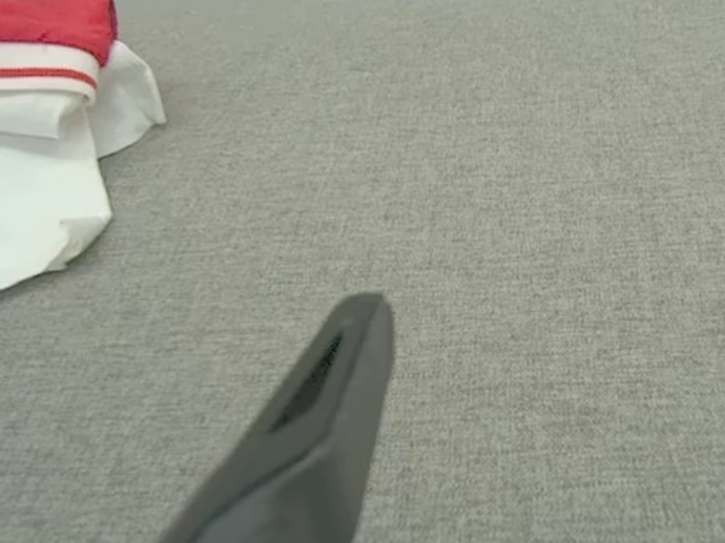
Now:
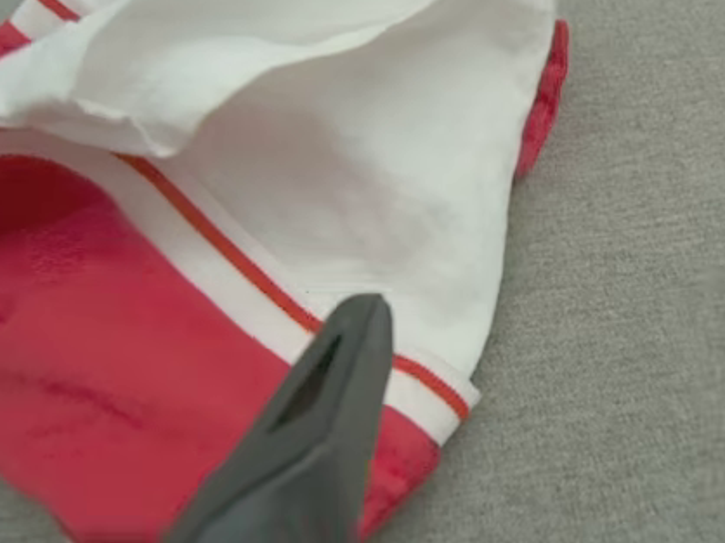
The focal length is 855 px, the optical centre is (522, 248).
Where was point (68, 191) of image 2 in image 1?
moved
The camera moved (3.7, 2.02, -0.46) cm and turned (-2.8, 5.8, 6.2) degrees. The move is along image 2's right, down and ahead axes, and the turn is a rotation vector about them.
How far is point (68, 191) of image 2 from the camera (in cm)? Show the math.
Same point in image 1: it moved, so can't triangulate
Depth by eye ≈ 18.8 cm
